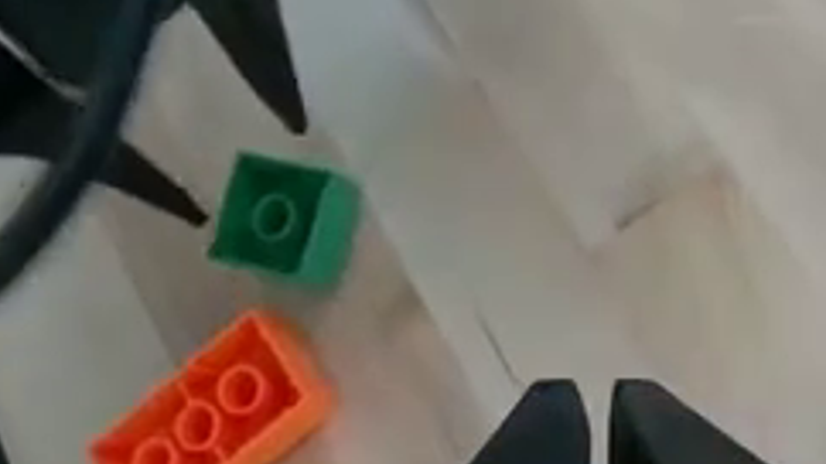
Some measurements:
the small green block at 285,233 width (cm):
3.8
